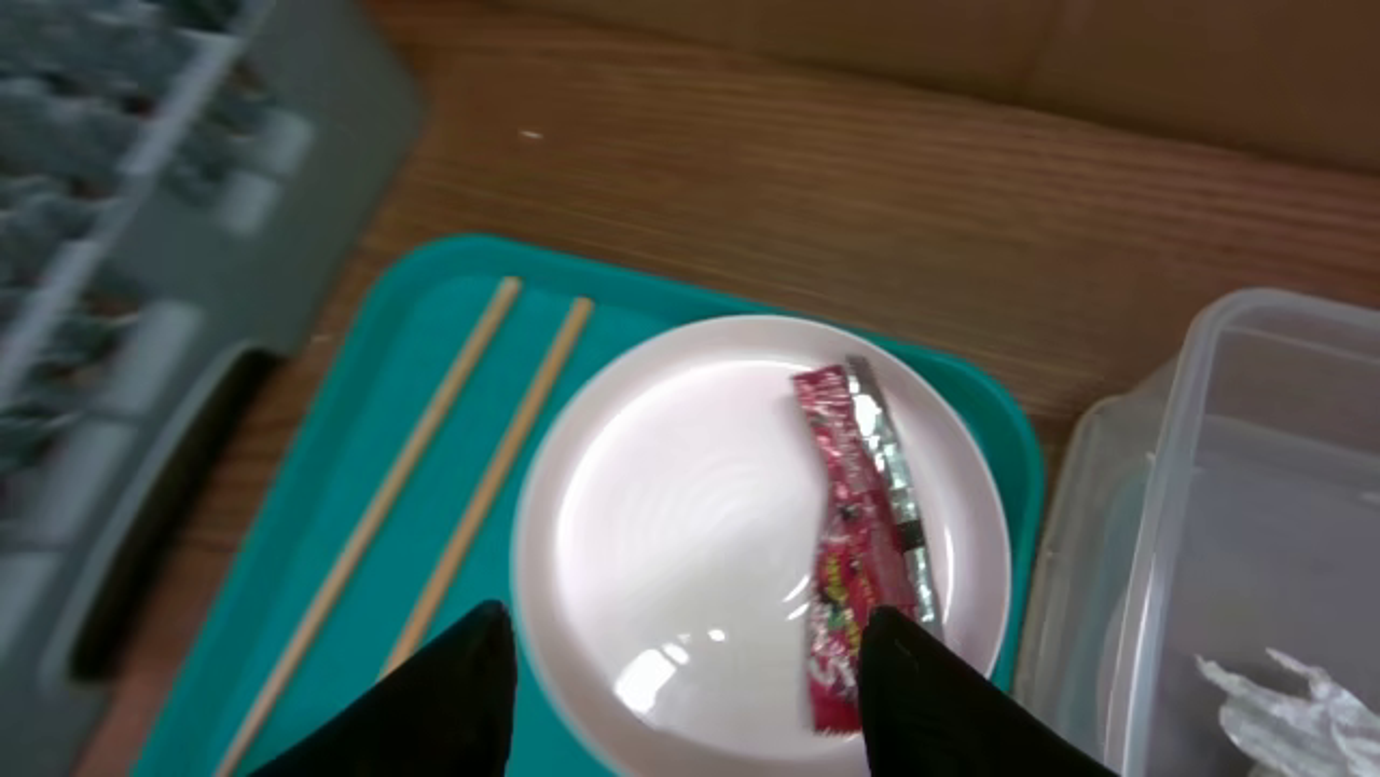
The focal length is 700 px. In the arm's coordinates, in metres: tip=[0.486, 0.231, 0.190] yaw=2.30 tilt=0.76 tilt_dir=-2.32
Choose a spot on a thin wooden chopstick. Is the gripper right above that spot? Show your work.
Thin wooden chopstick: pixel (509, 288)
Spot straight below the gripper: (723, 629)
Gap right in the picture ≈ -0.100 m
Gap up in the picture ≈ 0.151 m
Picture right, in the arm's axes = (cos(yaw), sin(yaw)) = (cos(2.30), sin(2.30)) = (-0.666, 0.746)
Picture up, in the arm's axes = (-sin(yaw), cos(yaw)) = (-0.746, -0.666)
Move = gap right × picture right + gap up × picture up = -0.100 × (-0.666, 0.746) + 0.151 × (-0.746, -0.666) = (-0.046, -0.175) m
Target = tip + move = (0.486, 0.231) + (-0.046, -0.175) = (0.440, 0.056) m
Distance to move = √((-0.046)² + (-0.175)²) = 0.181 m
Lined up (within 0.02 m)? 0.181 ≥ 0.02, so no
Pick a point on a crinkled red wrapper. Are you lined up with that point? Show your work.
Crinkled red wrapper: pixel (859, 564)
Spot straight below the gripper: (723, 629)
Gap right in the picture ≈ 0.051 m
Gap up in the picture ≈ 0.024 m
Picture right, in the arm's axes = (cos(yaw), sin(yaw)) = (cos(2.30), sin(2.30)) = (-0.666, 0.746)
Picture up, in the arm's axes = (-sin(yaw), cos(yaw)) = (-0.746, -0.666)
Move = gap right × picture right + gap up × picture up = 0.051 × (-0.666, 0.746) + 0.024 × (-0.746, -0.666) = (-0.052, 0.022) m
Target = tip + move = (0.486, 0.231) + (-0.052, 0.022) = (0.434, 0.253) m
Distance to move = √((-0.052)² + 0.022²) = 0.056 m
Lined up (within 0.02 m)? 0.056 ≥ 0.02, so no
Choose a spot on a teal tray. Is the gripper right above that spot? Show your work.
Teal tray: pixel (428, 298)
Spot straight below the gripper: (723, 629)
Gap right in the picture ≈ -0.141 m
Gap up in the picture ≈ 0.147 m
Picture right, in the arm's axes = (cos(yaw), sin(yaw)) = (cos(2.30), sin(2.30)) = (-0.666, 0.746)
Picture up, in the arm's axes = (-sin(yaw), cos(yaw)) = (-0.746, -0.666)
Move = gap right × picture right + gap up × picture up = -0.141 × (-0.666, 0.746) + 0.147 × (-0.746, -0.666) = (-0.016, -0.203) m
Target = tip + move = (0.486, 0.231) + (-0.016, -0.203) = (0.470, 0.028) m
Distance to move = √((-0.016)² + (-0.203)²) = 0.204 m
Lined up (within 0.02 m)? 0.204 ≥ 0.02, so no
